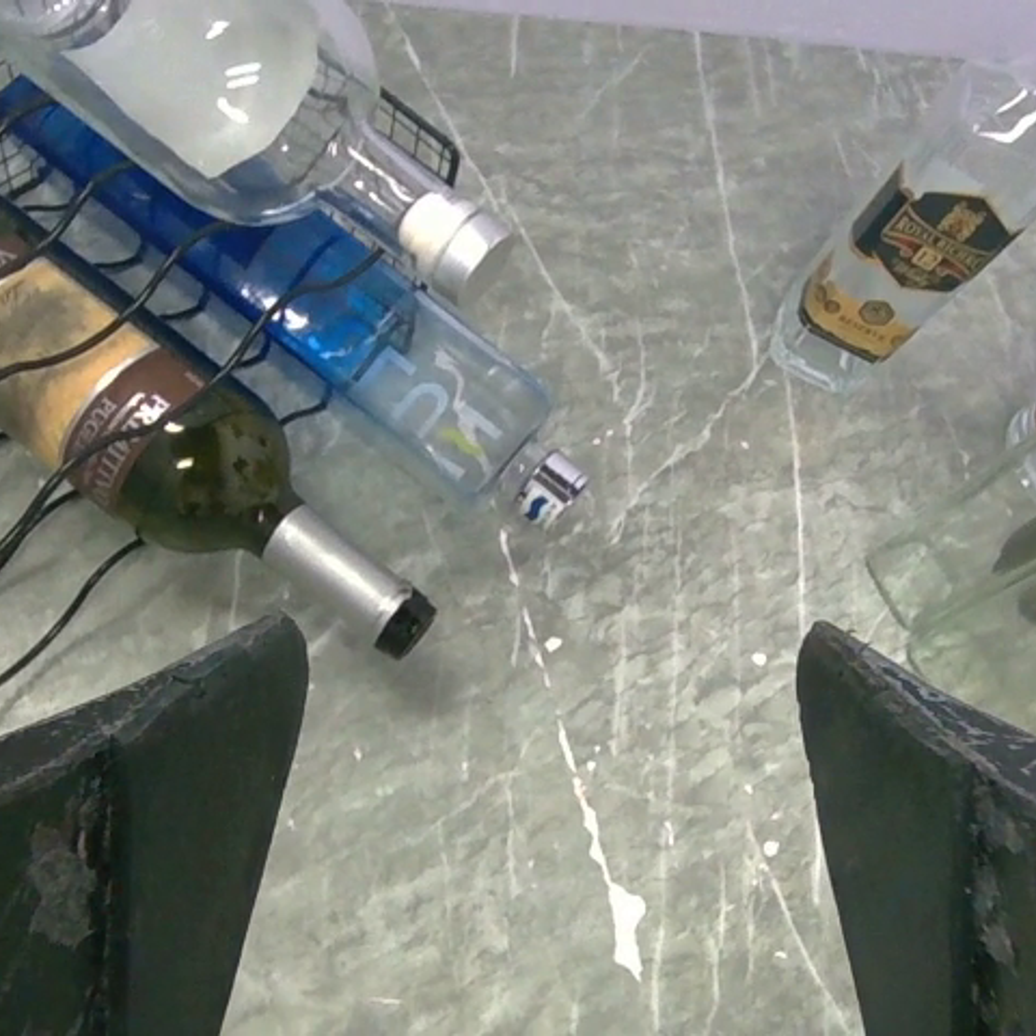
> After rotating this photo by 360 degrees, is the white cap near (452,236) to the right or left of the dark wine bottle near (191,480)?
right
> Which half of the photo would you search to find the dark wine bottle near (191,480), left or right?
left
